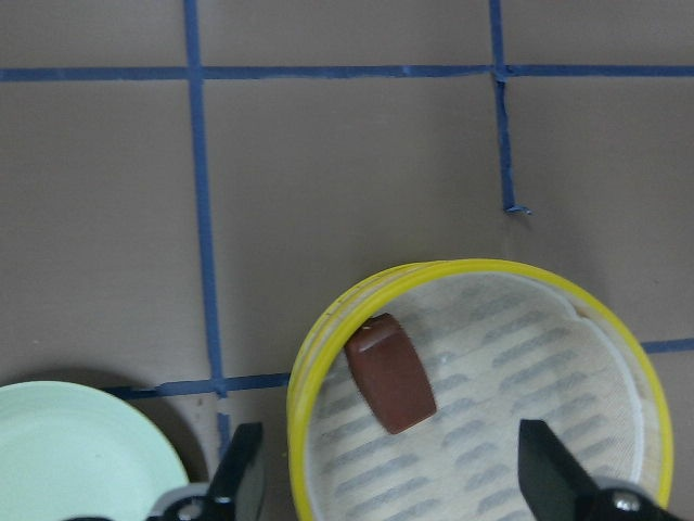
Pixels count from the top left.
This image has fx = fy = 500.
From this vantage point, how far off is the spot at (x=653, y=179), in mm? ~435 mm
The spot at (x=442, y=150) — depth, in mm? ~414 mm
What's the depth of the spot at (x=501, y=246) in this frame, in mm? ~417 mm
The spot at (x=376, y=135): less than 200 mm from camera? no
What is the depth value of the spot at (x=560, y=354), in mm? ~343 mm
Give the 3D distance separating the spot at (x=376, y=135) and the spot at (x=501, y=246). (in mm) ~138 mm
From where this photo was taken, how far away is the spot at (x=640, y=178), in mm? ~434 mm
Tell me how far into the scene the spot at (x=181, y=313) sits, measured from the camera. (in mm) ~386 mm
